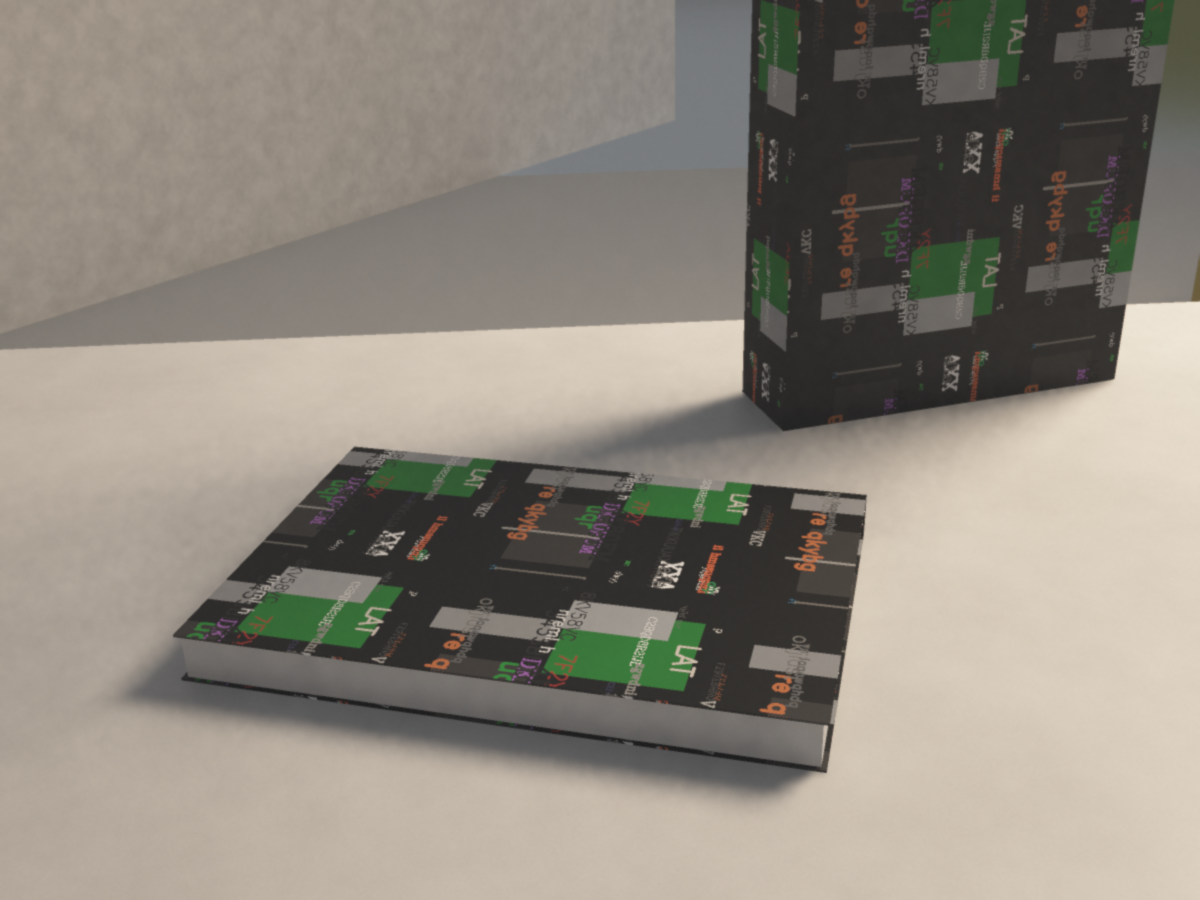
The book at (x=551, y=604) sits 491mm from the camera.
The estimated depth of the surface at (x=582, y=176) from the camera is 4874mm.
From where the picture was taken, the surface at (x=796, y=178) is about 612mm away.
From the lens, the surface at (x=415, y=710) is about 466mm away.
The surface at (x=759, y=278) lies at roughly 667mm from the camera.
